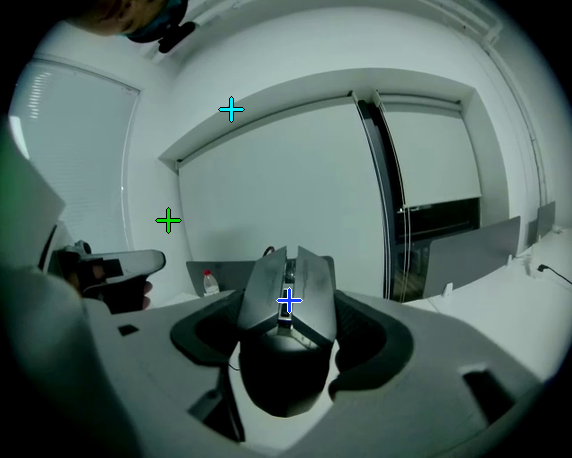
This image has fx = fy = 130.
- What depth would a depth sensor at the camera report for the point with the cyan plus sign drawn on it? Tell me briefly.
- 53.7 centimeters, roughly.
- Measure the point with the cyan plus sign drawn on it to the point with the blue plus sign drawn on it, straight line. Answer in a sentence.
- The distance is about 84.4 centimeters.
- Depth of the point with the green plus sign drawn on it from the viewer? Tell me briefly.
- Somewhere near 77.9 centimeters.
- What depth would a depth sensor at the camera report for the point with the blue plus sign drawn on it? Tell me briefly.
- About 9.4 centimeters from the camera.
